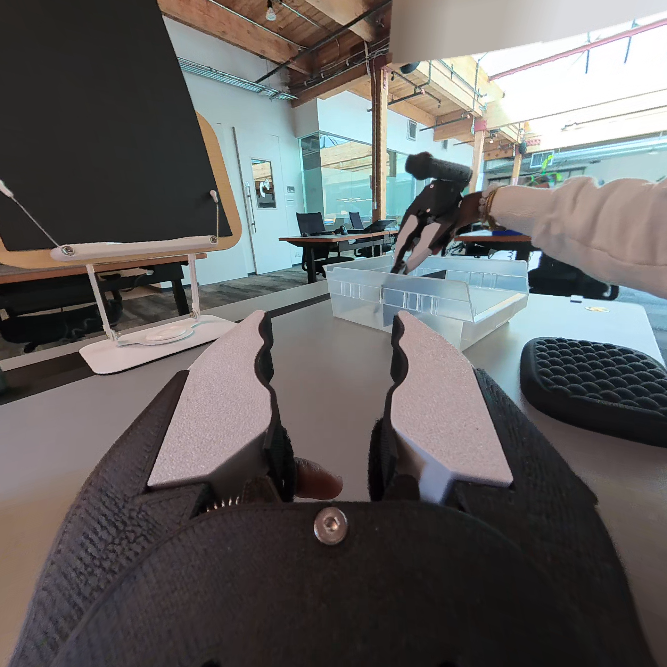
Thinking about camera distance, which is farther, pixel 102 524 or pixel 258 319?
pixel 258 319

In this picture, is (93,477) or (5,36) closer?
(93,477)

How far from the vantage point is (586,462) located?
20.9cm

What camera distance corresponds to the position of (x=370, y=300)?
1.545 ft

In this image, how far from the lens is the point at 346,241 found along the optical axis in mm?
2722

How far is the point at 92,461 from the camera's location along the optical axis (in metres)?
0.235

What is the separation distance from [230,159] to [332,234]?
2.921 m

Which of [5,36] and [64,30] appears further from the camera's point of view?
[64,30]

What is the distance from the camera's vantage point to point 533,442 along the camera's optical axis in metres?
0.068

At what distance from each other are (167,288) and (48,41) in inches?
182.91

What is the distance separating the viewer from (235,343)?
102 millimetres

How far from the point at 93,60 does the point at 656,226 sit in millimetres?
726

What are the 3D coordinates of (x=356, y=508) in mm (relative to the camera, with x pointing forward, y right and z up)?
(52, 4, -32)

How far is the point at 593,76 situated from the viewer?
4714mm

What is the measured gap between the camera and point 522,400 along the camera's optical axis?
0.926 feet

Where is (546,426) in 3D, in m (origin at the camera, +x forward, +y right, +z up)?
(0.245, 0.187, -0.082)
